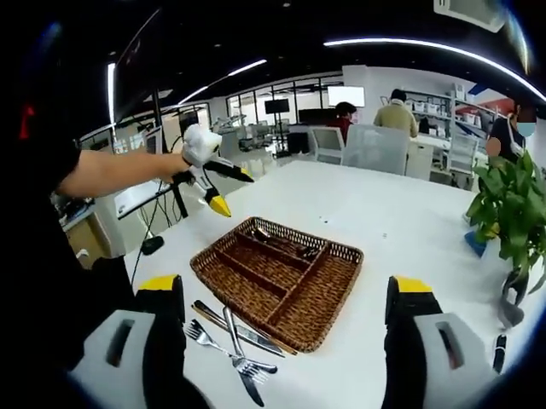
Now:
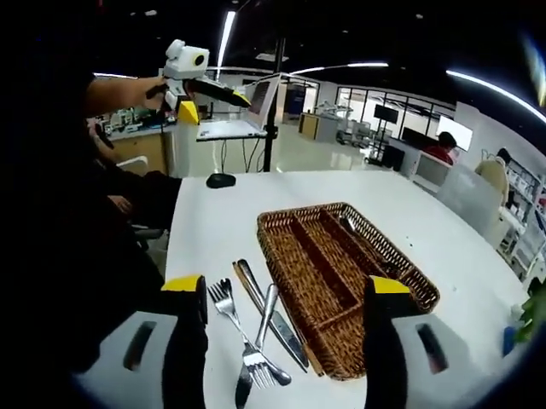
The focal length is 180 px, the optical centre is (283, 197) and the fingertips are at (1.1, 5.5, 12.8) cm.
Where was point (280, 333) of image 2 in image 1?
[249, 338]
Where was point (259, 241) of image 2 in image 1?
[201, 280]
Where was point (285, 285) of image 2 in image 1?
[231, 304]
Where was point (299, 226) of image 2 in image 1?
[222, 255]
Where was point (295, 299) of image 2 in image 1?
[241, 310]
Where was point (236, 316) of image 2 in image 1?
[214, 341]
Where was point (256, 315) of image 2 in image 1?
[226, 334]
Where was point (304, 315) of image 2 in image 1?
[251, 318]
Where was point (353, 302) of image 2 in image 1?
[284, 292]
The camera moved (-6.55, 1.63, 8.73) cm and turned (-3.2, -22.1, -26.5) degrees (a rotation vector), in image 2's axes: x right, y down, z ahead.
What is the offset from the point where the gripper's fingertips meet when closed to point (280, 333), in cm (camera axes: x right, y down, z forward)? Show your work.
In image 1: (249, 338)
Lens distortion: large, but it mostly cancels out here
Corrected for the turn = (249, 338) rotated by (3.2, 22.1, 26.5) degrees = (265, 303)
Disparity in y = 303 - 333 = -30 px
Pixels from centre = 303 - 197 = 106 px
Depth = (focal length * move down - pixels from centre * move ahead) / disparity = (180 * 1.63 - 106 * 8.73) / (-30) = (293.4 - 925.38) / (-30) = -631.98 / (-30) = 21.1 cm
Right of the camera: about -0.5 cm
Down from the camera: about 20.1 cm
Offset = (right, down, depth) - fingertips = (-0.5, 20.1, 21.1) - (1.1, 5.5, 12.8) = (-1.6, 14.6, 8.3) cm
Between the fingers? no
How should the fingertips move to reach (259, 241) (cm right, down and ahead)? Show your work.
In image 1: (201, 280)
Lens distortion: too large to triangulate
Estimated depth: about 37.1 cm
Right of the camera = (x - centre x) * depth / focal length = (259 - 283) * 37.1 / 180 = -4.9 cm
Down from the camera = (y - centre y) * depth / focal length = (241 - 197) * 37.1 / 180 = 9.1 cm
Offset = (right, down, depth) - fingertips = (-4.9, 9.1, 37.1) - (1.1, 5.5, 12.8) = (-6.0, 3.6, 24.3) cm
Between the fingers? no
